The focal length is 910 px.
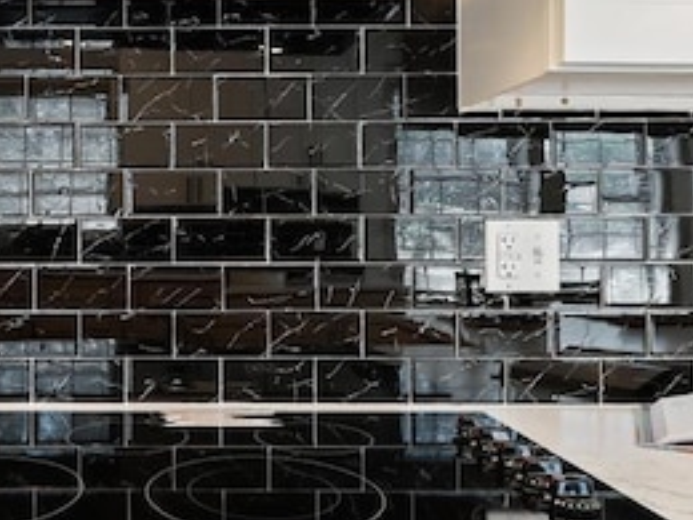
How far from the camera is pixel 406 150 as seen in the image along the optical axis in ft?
5.22

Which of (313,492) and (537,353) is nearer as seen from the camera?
(313,492)

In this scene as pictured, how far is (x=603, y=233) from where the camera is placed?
5.41 feet

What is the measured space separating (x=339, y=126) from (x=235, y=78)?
0.19 metres

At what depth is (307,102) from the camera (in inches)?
61.3

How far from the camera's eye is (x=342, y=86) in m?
1.57

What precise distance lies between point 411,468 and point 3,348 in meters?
0.72

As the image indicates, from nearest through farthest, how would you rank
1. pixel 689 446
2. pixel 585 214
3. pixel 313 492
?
pixel 313 492 → pixel 689 446 → pixel 585 214

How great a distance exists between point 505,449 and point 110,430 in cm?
56

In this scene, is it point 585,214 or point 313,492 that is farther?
point 585,214

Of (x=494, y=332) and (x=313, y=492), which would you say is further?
(x=494, y=332)

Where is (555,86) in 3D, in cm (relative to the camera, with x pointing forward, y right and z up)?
(144, 30, 26)

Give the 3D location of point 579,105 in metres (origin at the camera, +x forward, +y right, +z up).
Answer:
(1.59, 0.36, 0.25)

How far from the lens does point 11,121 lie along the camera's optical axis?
4.80 ft

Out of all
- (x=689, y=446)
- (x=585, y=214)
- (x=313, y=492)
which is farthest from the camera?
(x=585, y=214)

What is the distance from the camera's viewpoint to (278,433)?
1385 mm

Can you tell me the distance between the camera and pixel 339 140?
1.57m

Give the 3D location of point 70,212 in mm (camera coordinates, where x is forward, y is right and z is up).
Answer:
(1487, -465, 82)

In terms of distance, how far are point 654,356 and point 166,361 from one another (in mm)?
817

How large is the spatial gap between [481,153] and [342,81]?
0.86 feet

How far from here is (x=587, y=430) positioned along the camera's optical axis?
148 centimetres

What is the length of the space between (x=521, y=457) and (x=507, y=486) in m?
0.10

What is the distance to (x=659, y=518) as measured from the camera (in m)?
1.05
